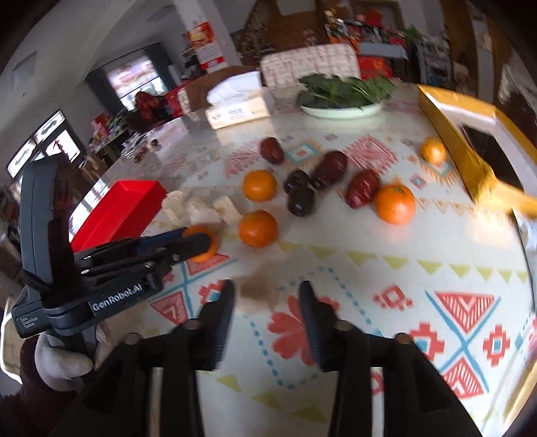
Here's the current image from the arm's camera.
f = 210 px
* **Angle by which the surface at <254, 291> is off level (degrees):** 0
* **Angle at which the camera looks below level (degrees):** 45
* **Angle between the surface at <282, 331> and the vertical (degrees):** 90
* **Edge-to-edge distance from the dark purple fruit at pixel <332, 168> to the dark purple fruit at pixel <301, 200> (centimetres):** 1.4
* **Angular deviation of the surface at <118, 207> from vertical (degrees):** 89
